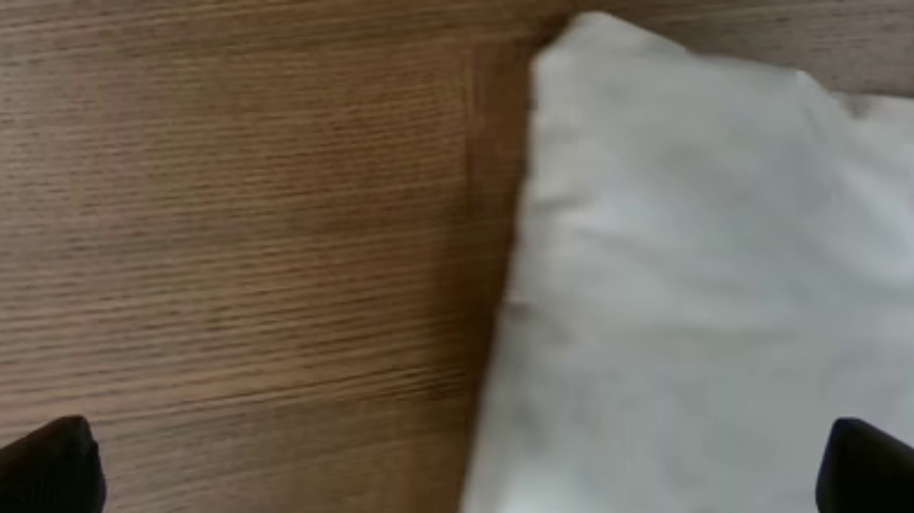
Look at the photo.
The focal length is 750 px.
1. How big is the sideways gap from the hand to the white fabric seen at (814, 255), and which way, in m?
right: 0.113
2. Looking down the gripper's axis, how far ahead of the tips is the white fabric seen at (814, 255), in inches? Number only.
5.4
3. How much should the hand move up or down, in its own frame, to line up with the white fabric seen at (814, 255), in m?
down: 0.052
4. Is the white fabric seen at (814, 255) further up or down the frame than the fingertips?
up
